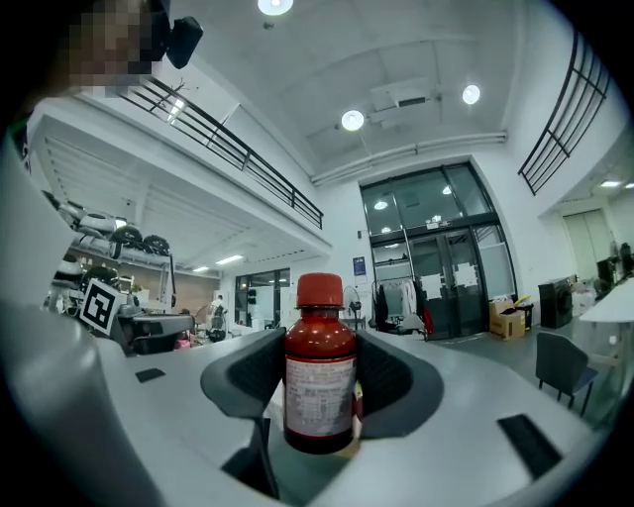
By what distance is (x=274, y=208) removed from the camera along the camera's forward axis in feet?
8.105

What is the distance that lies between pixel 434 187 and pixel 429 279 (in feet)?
9.284

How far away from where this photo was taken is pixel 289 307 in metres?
4.093

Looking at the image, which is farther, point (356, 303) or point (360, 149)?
point (360, 149)

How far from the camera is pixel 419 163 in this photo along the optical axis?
3660mm

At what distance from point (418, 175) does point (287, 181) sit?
4.091 meters

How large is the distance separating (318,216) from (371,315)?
3.217 meters

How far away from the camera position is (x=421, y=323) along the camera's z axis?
251.6cm

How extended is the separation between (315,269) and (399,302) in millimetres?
2492

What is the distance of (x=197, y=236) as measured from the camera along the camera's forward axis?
124.05 inches

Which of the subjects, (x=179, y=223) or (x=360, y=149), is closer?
(x=179, y=223)

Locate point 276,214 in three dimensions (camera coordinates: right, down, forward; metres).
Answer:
(-0.740, -0.770, 2.528)

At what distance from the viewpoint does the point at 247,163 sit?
228.2 centimetres

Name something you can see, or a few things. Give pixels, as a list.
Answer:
- small dark-red bottle [321, 368]

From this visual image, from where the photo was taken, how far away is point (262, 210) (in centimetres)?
223.6

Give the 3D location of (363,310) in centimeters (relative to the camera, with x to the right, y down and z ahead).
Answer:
(110.0, 130.9, 359.5)

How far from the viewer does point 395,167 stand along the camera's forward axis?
3951 millimetres

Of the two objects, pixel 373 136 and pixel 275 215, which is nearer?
pixel 275 215
